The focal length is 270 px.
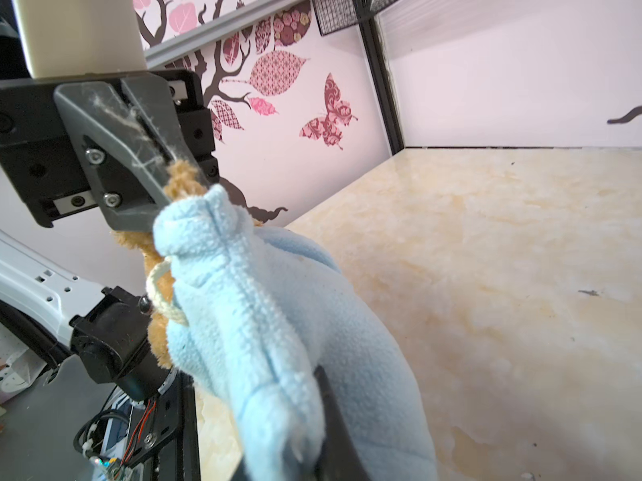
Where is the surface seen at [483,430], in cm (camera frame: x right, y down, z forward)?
(12.7, 14.0, 23.3)

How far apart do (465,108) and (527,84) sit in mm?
127

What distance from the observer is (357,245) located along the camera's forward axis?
50.5cm

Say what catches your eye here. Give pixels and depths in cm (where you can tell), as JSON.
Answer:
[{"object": "cream cord", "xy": [155, 290]}, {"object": "sleeve cuff", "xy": [196, 221], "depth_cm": 6.9}]

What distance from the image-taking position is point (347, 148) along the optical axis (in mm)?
800

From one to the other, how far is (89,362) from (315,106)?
0.687m

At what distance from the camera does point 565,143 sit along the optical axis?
53.3 cm

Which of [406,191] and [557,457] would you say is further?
[406,191]

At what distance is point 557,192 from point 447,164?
234 mm

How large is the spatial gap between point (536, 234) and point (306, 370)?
418 mm

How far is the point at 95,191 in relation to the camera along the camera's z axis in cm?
12.4

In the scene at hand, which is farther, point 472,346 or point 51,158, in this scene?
point 472,346

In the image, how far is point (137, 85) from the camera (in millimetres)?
116

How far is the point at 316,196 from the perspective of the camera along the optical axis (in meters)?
0.791

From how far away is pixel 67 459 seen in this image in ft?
1.144

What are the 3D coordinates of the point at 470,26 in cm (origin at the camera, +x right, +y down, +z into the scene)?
(30.1, -40.8, 55.7)

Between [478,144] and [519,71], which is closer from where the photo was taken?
[519,71]

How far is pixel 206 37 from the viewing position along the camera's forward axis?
542 millimetres
